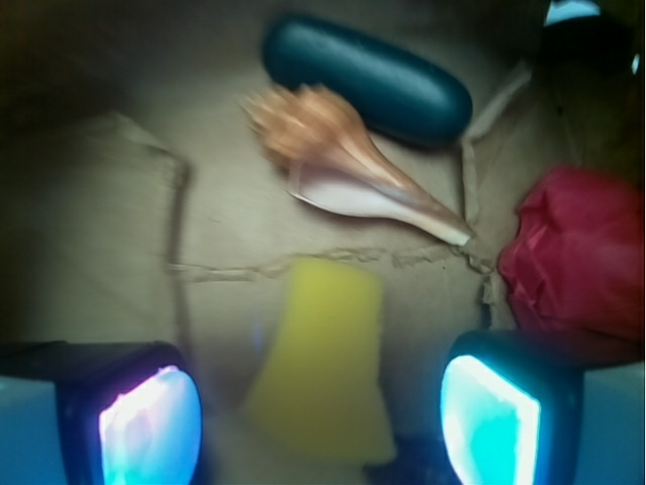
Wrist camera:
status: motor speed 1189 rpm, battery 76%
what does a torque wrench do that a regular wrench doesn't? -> it lets you tighten a bolt to a specific torque so you don't over- or under-tighten it.
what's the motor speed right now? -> 1189 rpm
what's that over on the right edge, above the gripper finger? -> it's something red and crumpled, maybe fabric or plastic.
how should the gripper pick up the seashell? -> gently, around its middle
How far apart, point to point, are the dark green capsule at x=367, y=79 and the point at x=423, y=115, in inches? -> 0.9 in
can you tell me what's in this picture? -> a robot gripper's two glowing fingertips are over a cardboard surface with a spiky seashell, a dark teal capsule-shaped object, a yellow foam-like piece and something red and crumpled.
Estimate depth: the point at x=250, y=136. Use inches. -> 4.8 in
Estimate the camera's range to the dark green capsule at x=367, y=79. Use inches. -> 4.2 in
Need depth of the point at x=423, y=115 from the camera. Use inches. -> 4.2 in
